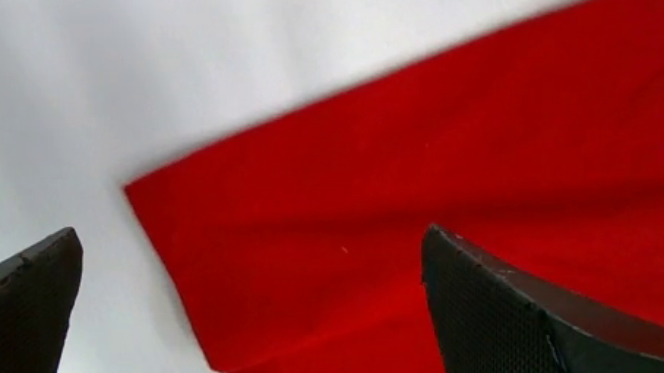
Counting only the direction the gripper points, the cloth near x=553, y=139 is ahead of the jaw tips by 8.4cm.
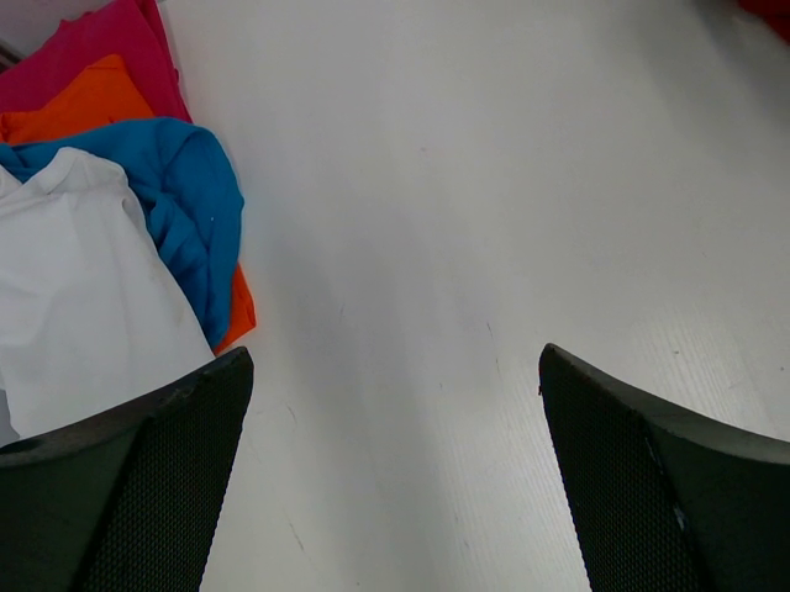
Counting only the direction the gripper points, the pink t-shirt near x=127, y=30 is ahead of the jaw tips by 34.1cm.
